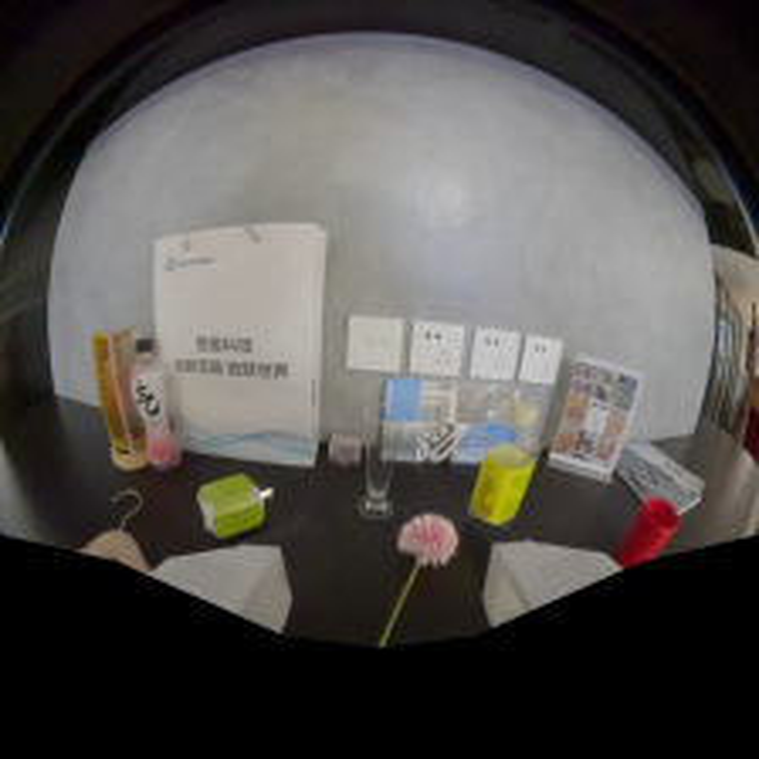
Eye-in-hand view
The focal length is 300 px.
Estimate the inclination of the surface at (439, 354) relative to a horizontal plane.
Around 89 deg.
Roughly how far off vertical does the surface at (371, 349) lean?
Around 0 deg.
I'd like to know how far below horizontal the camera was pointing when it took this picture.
Around 18 deg.
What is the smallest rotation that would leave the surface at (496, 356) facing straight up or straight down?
Around 89 deg.
